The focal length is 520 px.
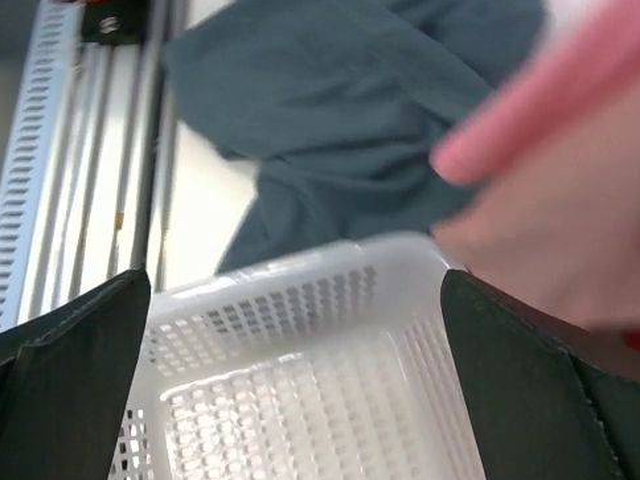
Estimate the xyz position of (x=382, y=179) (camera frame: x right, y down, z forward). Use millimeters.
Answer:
(48, -47, 397)

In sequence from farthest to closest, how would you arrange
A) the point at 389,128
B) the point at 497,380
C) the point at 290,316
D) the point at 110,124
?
1. the point at 110,124
2. the point at 389,128
3. the point at 290,316
4. the point at 497,380

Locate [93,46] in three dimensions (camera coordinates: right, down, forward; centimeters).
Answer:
(-22.8, -19.4, 50.0)

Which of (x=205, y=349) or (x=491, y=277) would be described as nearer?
(x=491, y=277)

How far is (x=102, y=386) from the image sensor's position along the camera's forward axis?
0.381ft

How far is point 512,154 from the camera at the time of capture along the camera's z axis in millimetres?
261

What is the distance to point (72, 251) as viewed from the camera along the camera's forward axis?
0.43 m

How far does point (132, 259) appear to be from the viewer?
1.418 feet

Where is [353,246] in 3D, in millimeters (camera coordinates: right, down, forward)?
(21, 4, 325)

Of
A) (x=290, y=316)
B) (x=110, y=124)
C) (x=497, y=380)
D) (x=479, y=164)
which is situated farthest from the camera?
(x=110, y=124)

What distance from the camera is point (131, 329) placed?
13.6 cm

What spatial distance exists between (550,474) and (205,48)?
17.27 inches

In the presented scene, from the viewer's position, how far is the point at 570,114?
0.745 feet

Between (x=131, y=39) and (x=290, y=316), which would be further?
(x=131, y=39)

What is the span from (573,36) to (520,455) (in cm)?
17.1

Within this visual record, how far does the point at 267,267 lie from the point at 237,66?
20.4 centimetres

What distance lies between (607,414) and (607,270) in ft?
0.74

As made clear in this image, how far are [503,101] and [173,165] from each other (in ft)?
1.00

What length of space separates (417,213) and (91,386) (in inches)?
12.41

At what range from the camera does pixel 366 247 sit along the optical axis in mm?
325

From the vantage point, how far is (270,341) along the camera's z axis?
0.39 m

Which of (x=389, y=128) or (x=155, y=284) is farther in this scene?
(x=155, y=284)

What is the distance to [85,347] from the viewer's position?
107 millimetres
